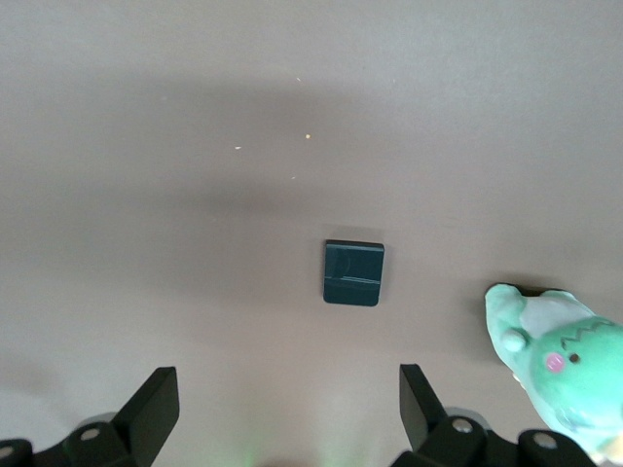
Q1. Checking: how far is the point at x=308, y=59 from my camera right now?
A1. 39.0 centimetres

Q2. Does the point at x=444, y=447 sit beyond the 20 centimetres mark from the camera? (Y/N)
A2. N

Q3. Taking 70 centimetres as the threshold, is the toy seen at x=565, y=366 beyond it from the camera? (Y/N)
A3. N

Q4. Say the depth of the phone seen at x=352, y=272.
A4. 46.6 centimetres

Q5. So how far away from us is the point at x=36, y=190 in this picture?
A5. 48.5 centimetres

Q6. What depth does the camera see the point at x=311, y=269 at?
A6. 48.6 centimetres

